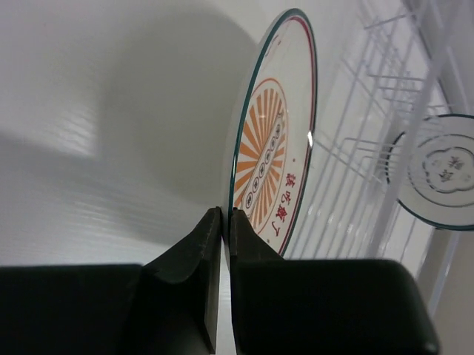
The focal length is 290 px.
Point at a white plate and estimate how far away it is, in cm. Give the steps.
Position in the image: (437, 191)
Opposite edges: (436, 117), (436, 225)
Apparent span = 225 - 117 = 108 px
Physical span ~ 17.7 cm
Depth = focal length * physical span / apparent span = 290 * 17.7 / 108 = 47.5 cm
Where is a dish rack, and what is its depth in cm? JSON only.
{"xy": [387, 88], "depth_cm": 45.2}
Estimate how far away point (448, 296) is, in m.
0.90
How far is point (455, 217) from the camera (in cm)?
43.0
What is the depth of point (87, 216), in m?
0.20
